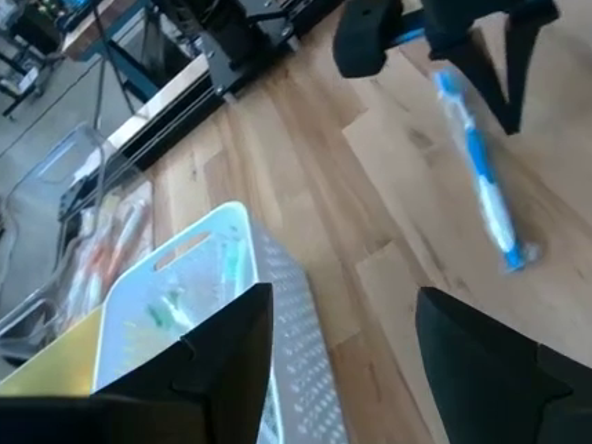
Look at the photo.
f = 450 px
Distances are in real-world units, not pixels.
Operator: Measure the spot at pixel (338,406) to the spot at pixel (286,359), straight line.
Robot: In the real scene, the spot at pixel (338,406) and the spot at pixel (286,359) are separated by 6.4 cm, point to point.
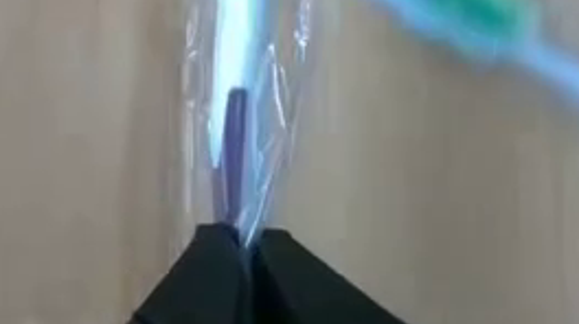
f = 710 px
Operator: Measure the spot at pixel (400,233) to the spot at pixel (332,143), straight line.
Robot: In the real scene, the spot at pixel (400,233) and the spot at pixel (332,143) are separated by 2.3 cm, point to point.
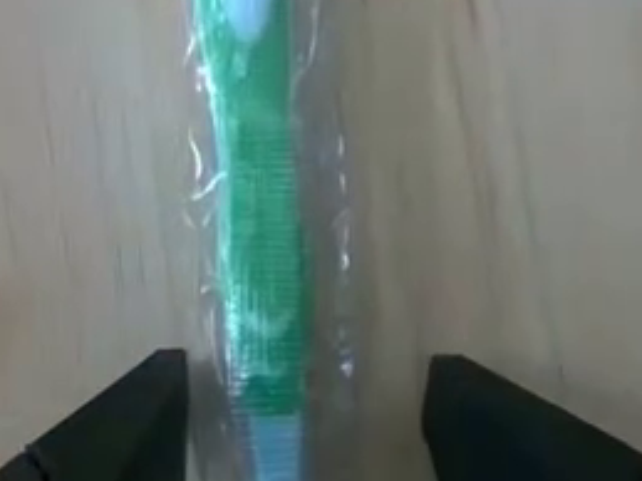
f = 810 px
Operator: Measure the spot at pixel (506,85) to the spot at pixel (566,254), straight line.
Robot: In the real scene, the spot at pixel (506,85) and the spot at pixel (566,254) are separated by 2.5 cm, point to point.
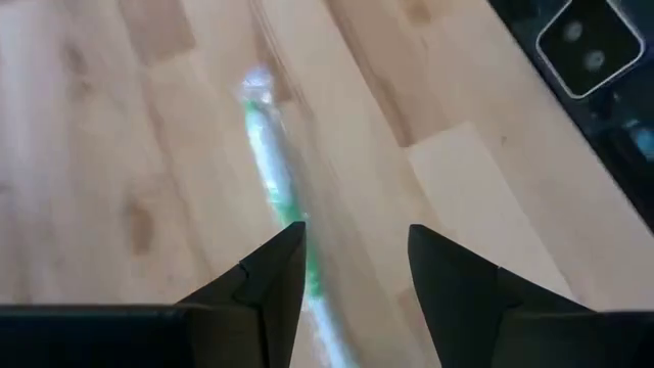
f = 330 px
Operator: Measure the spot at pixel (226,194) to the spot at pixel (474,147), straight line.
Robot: In the real scene, the spot at pixel (226,194) and the spot at pixel (474,147) are separated by 14.3 cm, point to point.
